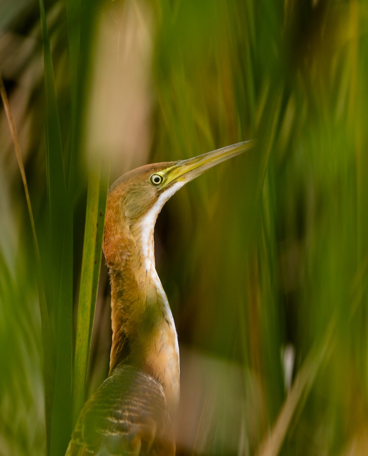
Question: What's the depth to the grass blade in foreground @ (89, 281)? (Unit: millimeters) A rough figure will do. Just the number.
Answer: 355

